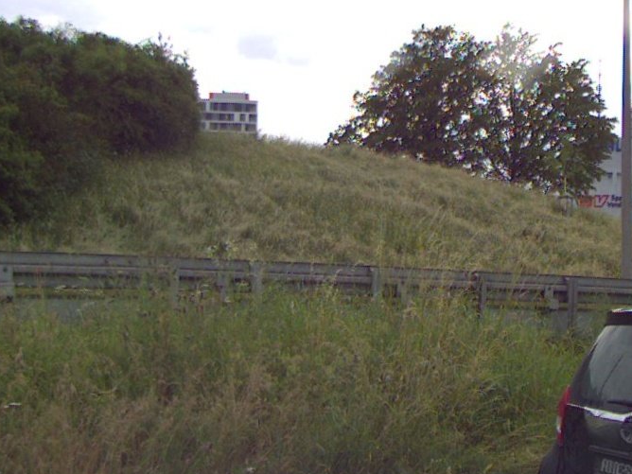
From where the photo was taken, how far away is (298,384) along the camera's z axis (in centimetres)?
696

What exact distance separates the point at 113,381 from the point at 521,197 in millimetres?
35524

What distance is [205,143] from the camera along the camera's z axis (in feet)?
121

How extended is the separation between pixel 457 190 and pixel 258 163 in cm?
895

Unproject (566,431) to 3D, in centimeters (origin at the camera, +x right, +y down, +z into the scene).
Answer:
(121, 90, 444)

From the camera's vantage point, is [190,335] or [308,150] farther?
[308,150]

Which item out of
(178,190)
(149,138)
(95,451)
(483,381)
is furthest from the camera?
(149,138)

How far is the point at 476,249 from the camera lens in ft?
101

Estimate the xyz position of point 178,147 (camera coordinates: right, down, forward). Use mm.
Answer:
(-5149, -3178, 35084)

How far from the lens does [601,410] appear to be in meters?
4.24

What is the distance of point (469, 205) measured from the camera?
123 ft

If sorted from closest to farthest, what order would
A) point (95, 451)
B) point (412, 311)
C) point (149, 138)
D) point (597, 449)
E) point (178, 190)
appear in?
point (597, 449), point (95, 451), point (412, 311), point (178, 190), point (149, 138)

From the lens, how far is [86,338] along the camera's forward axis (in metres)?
6.94

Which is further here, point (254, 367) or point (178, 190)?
point (178, 190)

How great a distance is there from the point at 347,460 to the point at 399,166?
34661mm

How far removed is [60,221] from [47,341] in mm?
19380

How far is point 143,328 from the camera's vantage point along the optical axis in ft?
22.4

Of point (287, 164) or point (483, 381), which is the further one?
point (287, 164)

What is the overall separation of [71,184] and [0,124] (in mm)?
5082

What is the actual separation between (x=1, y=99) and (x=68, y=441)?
66.1 feet

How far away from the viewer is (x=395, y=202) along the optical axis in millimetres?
32798

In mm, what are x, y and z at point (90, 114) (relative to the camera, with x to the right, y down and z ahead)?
(-7722, -4023, 32178)

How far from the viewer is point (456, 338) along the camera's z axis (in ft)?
28.1
